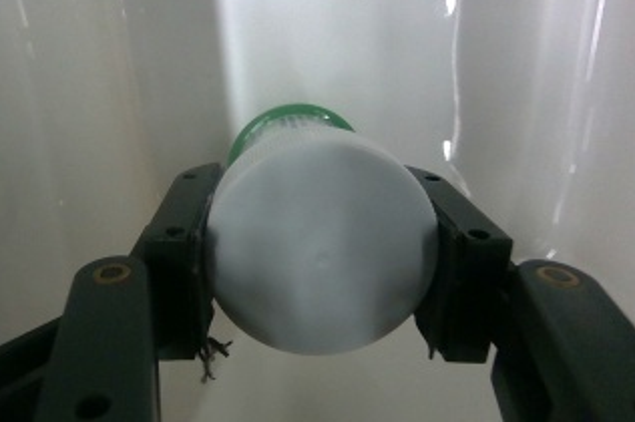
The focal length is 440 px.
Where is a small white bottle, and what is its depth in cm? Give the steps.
Position in the image: (324, 222)
Opposite edges: (245, 331), (381, 149)
Size in pixels = sqrt((381 - 245)^2 + (331 - 149)^2) = 227 px
Real size ≈ 4.2 cm
Distance = focal length * real size / size in pixels = 440 * 4.2 / 227 = 8.1 cm
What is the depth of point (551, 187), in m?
0.163
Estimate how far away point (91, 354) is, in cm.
5.4
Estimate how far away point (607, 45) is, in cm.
14.4
